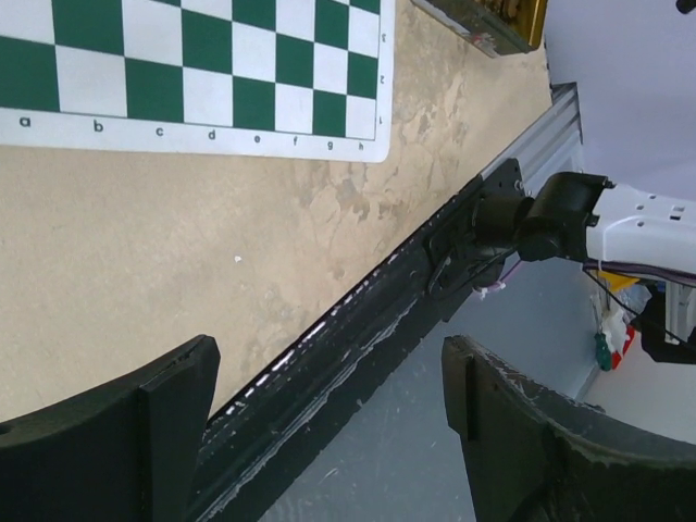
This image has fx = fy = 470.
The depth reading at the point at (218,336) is 15 inches.
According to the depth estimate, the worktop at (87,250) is 12 inches from the camera.
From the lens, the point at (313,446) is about 18 inches away.
